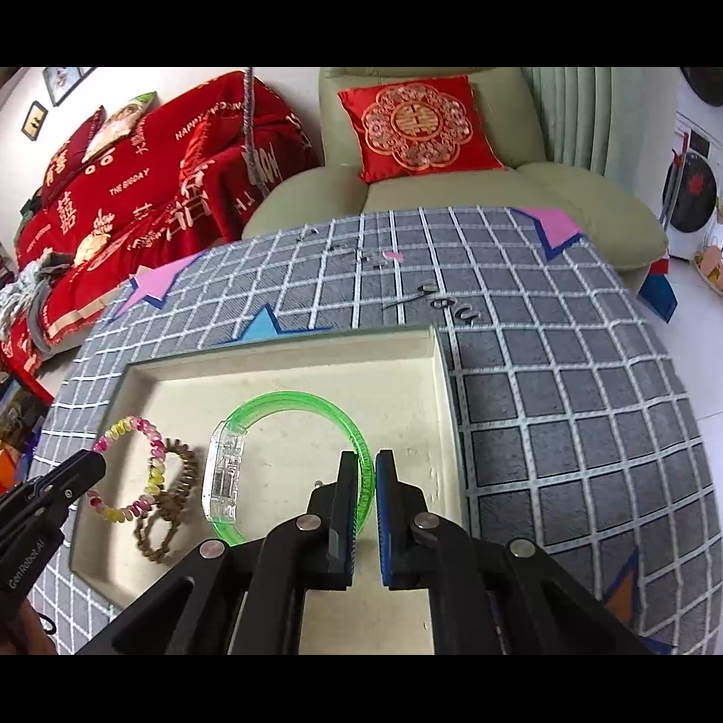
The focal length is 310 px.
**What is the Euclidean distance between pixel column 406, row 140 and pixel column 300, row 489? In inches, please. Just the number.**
34.5

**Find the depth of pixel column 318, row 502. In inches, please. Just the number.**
3.5

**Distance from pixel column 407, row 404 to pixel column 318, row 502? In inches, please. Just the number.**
5.0

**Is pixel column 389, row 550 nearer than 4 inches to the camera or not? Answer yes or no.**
yes

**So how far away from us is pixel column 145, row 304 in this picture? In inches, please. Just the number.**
14.7

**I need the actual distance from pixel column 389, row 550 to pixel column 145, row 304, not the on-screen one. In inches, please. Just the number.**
18.3

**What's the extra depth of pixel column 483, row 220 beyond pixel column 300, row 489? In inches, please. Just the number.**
6.4

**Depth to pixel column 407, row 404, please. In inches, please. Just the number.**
8.1

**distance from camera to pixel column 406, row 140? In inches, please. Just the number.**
27.5

